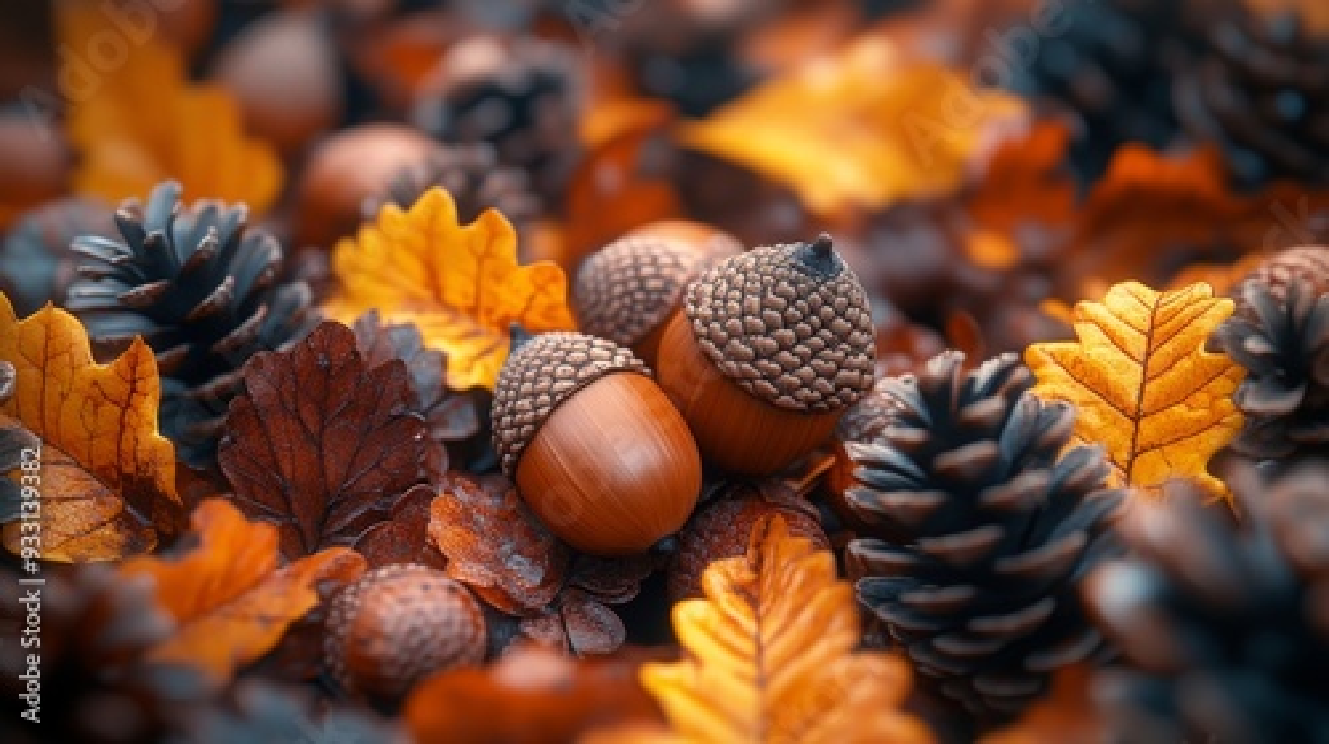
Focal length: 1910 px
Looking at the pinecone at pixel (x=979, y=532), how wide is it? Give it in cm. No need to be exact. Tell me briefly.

The pinecone at pixel (x=979, y=532) is roughly 4cm across.

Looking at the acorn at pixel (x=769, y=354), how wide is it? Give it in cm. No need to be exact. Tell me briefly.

The acorn at pixel (x=769, y=354) is roughly 2cm across.

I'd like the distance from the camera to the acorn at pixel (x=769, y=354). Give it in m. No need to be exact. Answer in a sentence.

In camera coordinates, the acorn at pixel (x=769, y=354) has a depth of 0.21m.

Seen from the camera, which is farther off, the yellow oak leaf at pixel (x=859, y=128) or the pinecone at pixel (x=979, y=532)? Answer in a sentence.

Between the yellow oak leaf at pixel (x=859, y=128) and the pinecone at pixel (x=979, y=532), the greater distance from the camera belongs to the yellow oak leaf.

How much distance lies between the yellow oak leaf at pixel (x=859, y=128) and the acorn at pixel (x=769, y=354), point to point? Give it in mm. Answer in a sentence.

In the real scene, the yellow oak leaf at pixel (x=859, y=128) and the acorn at pixel (x=769, y=354) are separated by 111mm, point to point.

